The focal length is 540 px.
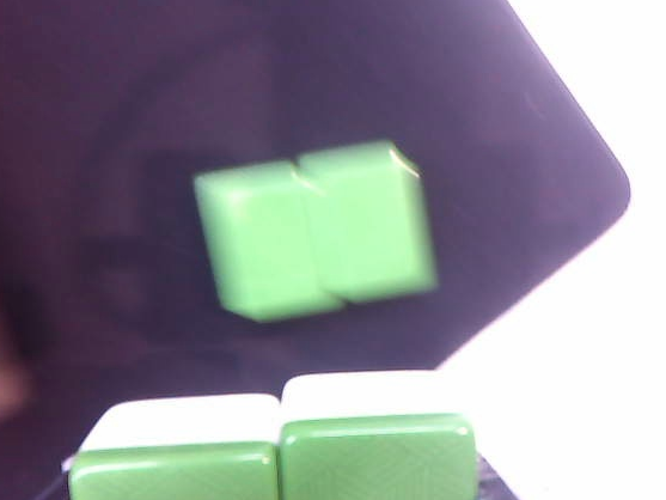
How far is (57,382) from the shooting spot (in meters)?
0.200

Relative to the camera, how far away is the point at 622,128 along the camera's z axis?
0.688 feet

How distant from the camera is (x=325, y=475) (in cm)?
8.4

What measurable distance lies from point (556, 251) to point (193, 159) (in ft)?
0.465

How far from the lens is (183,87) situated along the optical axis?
0.628ft

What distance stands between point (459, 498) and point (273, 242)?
109 millimetres

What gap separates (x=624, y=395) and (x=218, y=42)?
0.209 m

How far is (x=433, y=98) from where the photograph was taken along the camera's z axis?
0.200m

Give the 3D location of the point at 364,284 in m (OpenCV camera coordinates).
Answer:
(0.010, 0.011, 0.182)

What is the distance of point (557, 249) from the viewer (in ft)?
0.693

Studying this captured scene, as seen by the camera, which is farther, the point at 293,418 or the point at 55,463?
the point at 55,463

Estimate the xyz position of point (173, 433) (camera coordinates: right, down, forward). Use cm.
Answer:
(-2.6, 3.0, 8.8)

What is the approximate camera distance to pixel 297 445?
84 mm

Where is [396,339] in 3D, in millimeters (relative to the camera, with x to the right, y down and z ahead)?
(25, 35, 209)

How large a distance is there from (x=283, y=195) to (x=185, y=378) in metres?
0.081

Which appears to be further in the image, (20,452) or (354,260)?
(20,452)

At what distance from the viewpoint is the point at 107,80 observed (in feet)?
0.620

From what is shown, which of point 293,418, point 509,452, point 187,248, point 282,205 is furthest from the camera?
point 509,452

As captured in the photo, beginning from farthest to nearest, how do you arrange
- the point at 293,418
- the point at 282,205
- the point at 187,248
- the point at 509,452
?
the point at 509,452
the point at 187,248
the point at 282,205
the point at 293,418

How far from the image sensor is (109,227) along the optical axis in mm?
195

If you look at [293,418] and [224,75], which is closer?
[293,418]

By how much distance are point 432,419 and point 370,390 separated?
0.013 meters

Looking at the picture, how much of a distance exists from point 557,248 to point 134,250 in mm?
160
